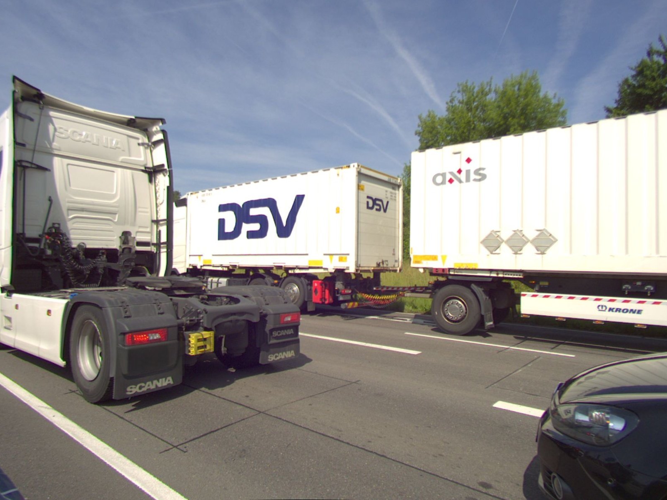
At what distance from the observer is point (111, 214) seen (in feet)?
23.0

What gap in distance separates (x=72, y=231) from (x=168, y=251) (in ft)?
5.24

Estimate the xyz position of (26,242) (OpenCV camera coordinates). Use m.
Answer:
(-4.61, -0.11, 5.97)

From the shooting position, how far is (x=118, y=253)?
7.12m

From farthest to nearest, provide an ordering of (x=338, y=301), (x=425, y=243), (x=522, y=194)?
(x=425, y=243)
(x=338, y=301)
(x=522, y=194)

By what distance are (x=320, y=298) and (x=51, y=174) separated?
272 inches

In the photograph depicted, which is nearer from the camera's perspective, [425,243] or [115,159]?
[115,159]

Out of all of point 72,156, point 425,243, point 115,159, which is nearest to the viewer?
point 72,156

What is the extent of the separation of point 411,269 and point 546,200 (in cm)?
407

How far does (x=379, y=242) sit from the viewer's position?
10.1m

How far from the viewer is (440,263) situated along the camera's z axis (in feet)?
29.6

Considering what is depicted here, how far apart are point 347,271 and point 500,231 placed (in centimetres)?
378

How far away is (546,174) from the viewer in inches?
318

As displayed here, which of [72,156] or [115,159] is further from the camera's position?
[115,159]

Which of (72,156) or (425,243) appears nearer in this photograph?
(72,156)

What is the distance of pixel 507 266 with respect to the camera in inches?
330

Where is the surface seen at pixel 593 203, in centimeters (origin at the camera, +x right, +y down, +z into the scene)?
(453, -79, 759)

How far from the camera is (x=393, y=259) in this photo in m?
10.7

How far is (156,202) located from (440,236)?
5854 mm

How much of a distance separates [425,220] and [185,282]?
8.24 metres

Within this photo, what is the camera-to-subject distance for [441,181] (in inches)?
363

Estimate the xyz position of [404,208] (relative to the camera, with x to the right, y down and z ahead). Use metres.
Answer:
(1.86, -1.06, 11.17)

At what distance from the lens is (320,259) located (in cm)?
1119
